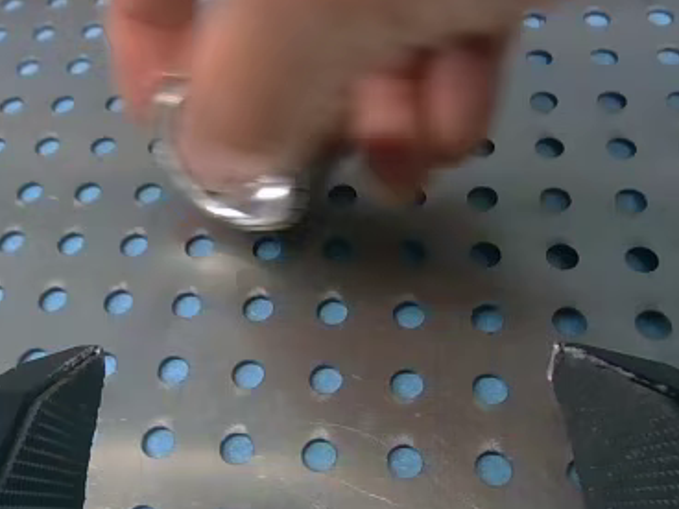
Identify whichever of the roller @ (261,201) and the spot at (619,443) lies farther from the camera.
roller @ (261,201)
What depth would a depth sensor at the camera report for the spot at (288,189)? Measure in centimeters. A rough figure will do. Leave out the unit.
16
How far apart, point to point, are the spot at (480,249) and the roller @ (261,201)? Measure in centimeters. A rough figure will do. Leave out the unit.
5
What distance is the spot at (480,249) from the camera at? Measure in centimeters. A rough figure will do. Leave out the unit.
17
